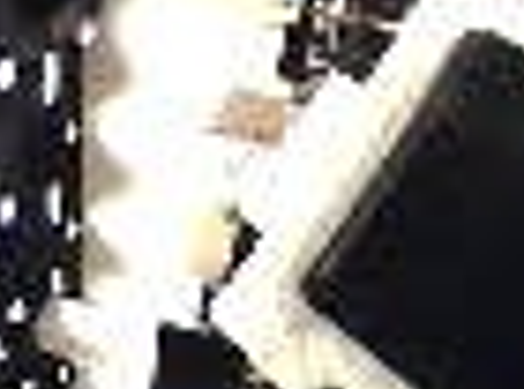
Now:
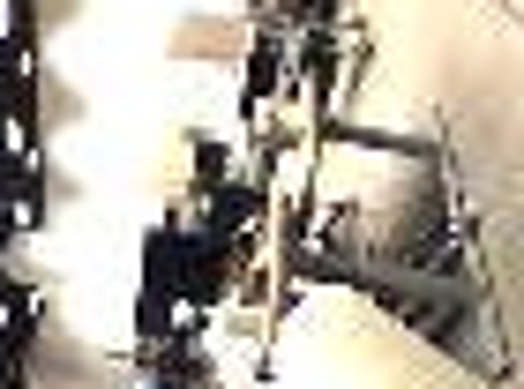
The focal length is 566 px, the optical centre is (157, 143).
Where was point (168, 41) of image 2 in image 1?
[215, 118]
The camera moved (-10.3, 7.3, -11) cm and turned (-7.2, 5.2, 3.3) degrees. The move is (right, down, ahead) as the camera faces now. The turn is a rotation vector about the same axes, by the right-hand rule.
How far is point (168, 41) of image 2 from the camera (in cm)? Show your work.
In image 1: (215, 118)
Lens distortion: small
Corrected for the turn = (215, 118) rotated by (7.2, -5.2, -3.3) degrees = (160, 44)
Disparity in x = 160 - 168 = -8 px, too small to triangulate
Depth ~ 598.5 cm
